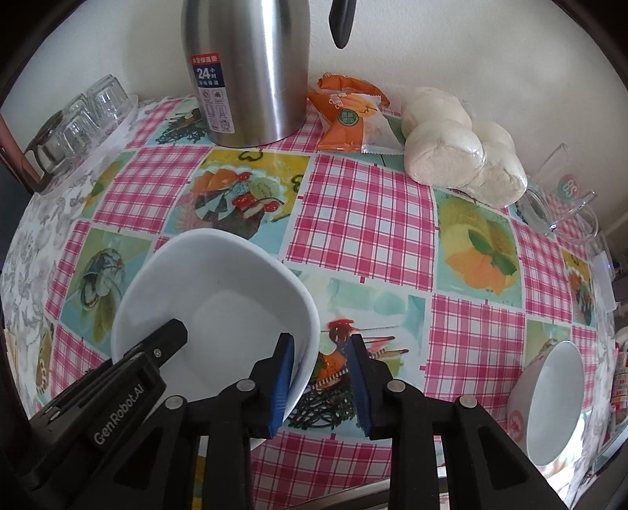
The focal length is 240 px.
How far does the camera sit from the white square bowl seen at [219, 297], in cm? 16.2 cm
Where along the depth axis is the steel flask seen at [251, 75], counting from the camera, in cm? 15.0 cm
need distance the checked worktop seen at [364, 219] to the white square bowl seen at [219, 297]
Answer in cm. 13.3 cm
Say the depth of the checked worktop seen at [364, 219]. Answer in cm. 20.0 cm
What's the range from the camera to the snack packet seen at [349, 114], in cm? 19.5 cm
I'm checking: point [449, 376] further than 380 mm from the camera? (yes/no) no
